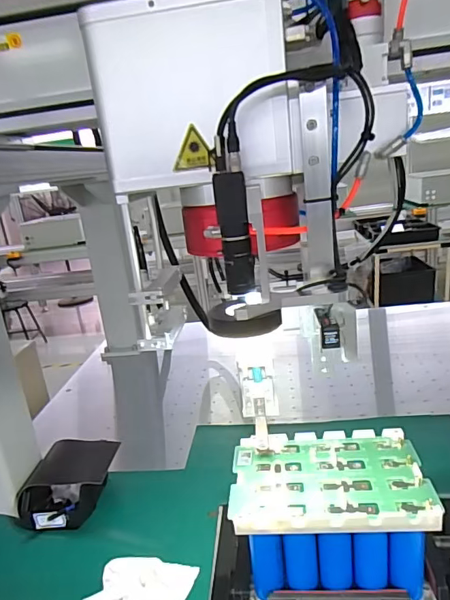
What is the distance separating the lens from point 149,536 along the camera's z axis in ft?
2.491

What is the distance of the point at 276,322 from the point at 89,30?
1.073 ft

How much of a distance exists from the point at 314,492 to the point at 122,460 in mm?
1157

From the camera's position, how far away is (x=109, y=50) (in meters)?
0.456

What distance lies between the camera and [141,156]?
1.638ft

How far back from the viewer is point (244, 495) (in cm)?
59.2

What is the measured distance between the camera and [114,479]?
89.7cm

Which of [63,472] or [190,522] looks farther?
[63,472]

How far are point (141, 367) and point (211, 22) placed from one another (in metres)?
1.317

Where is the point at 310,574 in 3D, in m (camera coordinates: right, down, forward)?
(0.107, 0.342, 0.573)

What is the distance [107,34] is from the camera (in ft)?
1.478

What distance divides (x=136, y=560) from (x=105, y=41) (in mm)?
671

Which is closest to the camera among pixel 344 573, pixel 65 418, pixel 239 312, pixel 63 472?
pixel 239 312

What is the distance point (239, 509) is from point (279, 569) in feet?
0.318

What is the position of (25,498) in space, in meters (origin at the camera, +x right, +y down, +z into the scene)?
(-0.343, 0.341, 0.787)

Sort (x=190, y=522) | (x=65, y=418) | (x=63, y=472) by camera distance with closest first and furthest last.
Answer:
(x=190, y=522)
(x=63, y=472)
(x=65, y=418)

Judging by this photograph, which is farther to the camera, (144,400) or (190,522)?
(144,400)

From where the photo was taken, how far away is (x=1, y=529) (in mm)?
766

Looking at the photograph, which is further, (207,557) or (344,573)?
(207,557)

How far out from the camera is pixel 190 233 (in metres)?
0.526

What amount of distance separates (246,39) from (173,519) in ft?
2.322

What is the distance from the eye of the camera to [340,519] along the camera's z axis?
533mm

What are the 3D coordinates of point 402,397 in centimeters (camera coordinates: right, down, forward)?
(41.7, 23.0, 110.8)
